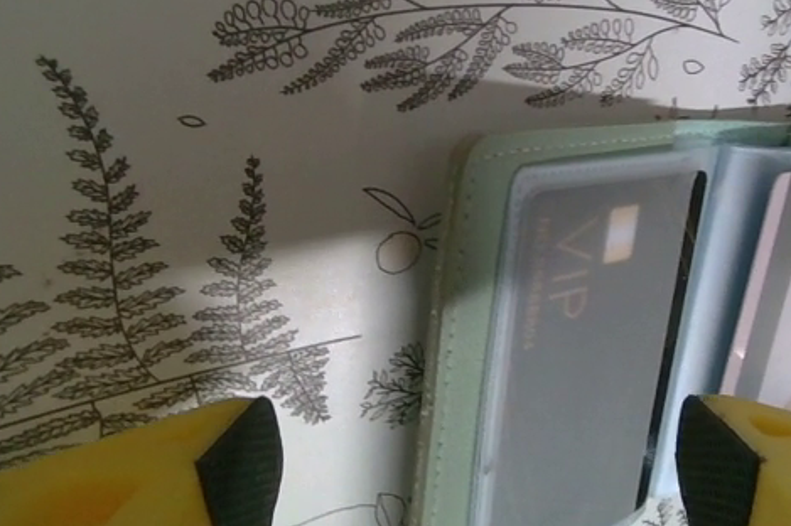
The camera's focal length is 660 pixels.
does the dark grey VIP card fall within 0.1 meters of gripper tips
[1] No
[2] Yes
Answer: 2
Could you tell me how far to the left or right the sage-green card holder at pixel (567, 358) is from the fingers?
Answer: right 0.02 meters
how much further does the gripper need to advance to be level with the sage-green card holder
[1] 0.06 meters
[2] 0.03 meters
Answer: 2
